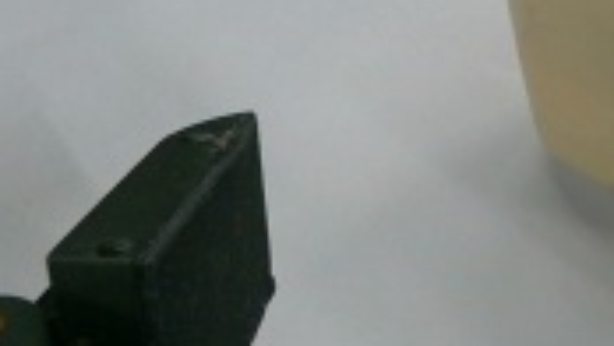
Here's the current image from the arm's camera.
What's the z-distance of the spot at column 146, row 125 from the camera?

Depth: 34.0 cm.

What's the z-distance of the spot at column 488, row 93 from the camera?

Depth: 28.3 cm.

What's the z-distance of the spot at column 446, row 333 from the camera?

Depth: 22.3 cm.

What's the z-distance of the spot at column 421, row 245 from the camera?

Depth: 24.8 cm.

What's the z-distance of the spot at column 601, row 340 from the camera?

Depth: 20.3 cm.

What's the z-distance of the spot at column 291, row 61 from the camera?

Depth: 33.7 cm.

